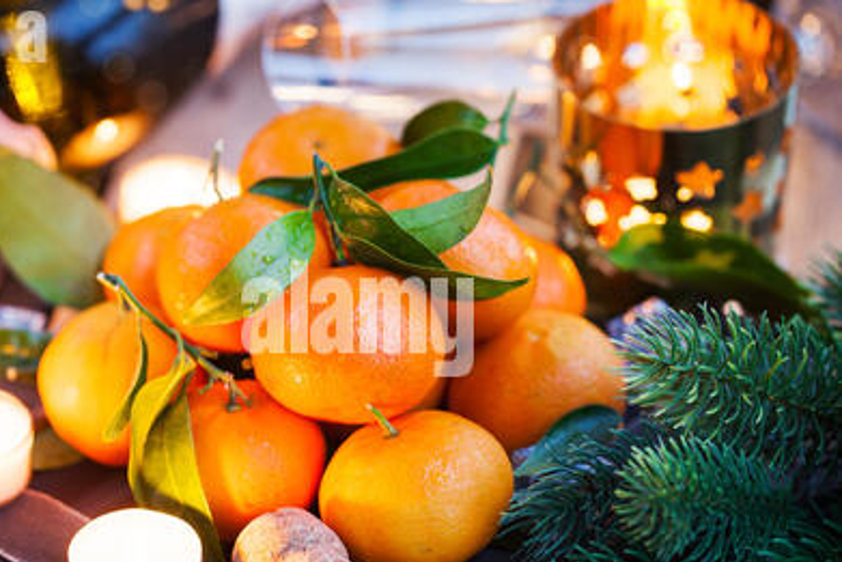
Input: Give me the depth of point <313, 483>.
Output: 48.8 centimeters.
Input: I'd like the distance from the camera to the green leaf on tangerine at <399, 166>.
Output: 51.6 centimeters.
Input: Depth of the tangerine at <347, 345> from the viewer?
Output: 45.7 centimeters.
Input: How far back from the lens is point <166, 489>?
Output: 47.5 centimeters.
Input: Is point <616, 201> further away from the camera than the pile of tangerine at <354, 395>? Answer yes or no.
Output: Yes.
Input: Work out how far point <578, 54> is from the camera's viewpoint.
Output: 64.6 centimeters.
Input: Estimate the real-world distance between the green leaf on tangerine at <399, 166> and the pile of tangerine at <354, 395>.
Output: 8.9 centimeters.
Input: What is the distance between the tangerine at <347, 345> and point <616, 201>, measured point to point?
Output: 18.8 centimeters.
